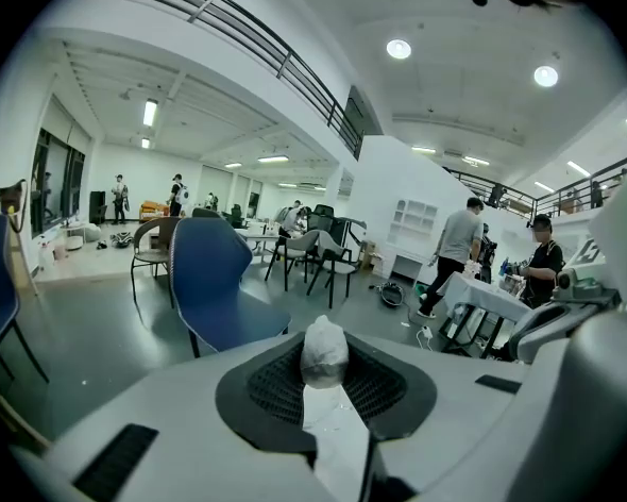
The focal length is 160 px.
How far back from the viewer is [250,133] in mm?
3399

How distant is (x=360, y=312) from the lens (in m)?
1.998

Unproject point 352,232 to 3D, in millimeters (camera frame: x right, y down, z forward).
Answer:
(889, -432, 3602)

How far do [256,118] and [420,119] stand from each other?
6952 mm

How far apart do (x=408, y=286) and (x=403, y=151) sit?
3758mm

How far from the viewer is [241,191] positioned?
6.672 metres

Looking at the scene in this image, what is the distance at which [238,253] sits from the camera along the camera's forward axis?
0.873 metres

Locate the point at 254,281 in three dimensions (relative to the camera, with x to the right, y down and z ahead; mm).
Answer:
(-841, 428, 2200)

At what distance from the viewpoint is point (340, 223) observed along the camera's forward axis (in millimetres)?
3490

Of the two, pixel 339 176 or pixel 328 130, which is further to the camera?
pixel 339 176

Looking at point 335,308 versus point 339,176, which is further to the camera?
point 339,176

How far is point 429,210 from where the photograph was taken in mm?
3486

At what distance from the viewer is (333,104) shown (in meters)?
3.189

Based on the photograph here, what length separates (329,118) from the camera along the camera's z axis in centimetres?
328.8

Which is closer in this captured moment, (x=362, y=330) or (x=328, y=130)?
(x=362, y=330)

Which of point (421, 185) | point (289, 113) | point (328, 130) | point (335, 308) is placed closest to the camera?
point (335, 308)

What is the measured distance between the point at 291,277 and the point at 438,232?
374.2cm

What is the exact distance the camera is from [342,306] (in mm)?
2060

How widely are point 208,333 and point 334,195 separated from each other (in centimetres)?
412.0

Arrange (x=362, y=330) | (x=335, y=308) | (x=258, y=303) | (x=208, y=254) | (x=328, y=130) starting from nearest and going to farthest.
(x=208, y=254), (x=258, y=303), (x=362, y=330), (x=335, y=308), (x=328, y=130)

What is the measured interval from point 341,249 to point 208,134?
4775mm

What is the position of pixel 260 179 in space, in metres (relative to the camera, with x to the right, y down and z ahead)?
(-2.390, -3.238, 6.780)

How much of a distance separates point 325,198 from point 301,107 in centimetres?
225.7
